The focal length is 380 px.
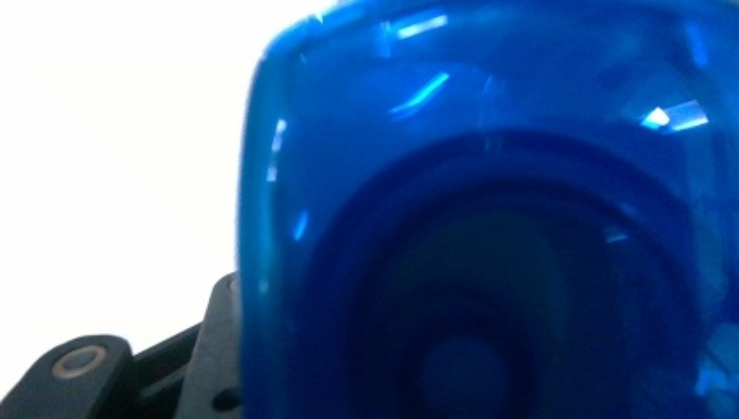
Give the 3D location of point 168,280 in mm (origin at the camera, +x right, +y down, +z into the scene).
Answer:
(-106, 37, 197)

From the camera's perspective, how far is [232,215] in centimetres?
20.0

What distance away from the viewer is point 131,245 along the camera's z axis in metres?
0.200

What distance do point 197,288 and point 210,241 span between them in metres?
0.025

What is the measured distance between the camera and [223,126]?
0.676 feet

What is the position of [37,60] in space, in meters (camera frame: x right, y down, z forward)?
(-0.189, -0.085, 0.214)

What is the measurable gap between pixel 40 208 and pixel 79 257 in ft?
0.117

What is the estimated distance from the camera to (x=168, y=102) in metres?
0.209

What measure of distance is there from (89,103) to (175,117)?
0.050 metres

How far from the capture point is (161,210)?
20.2 cm

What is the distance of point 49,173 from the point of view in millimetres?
206

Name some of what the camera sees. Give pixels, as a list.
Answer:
- small clear bottle [488, 227]

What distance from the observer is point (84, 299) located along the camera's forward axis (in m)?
0.198

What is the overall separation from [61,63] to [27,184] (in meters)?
0.071

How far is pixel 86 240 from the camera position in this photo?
0.201m
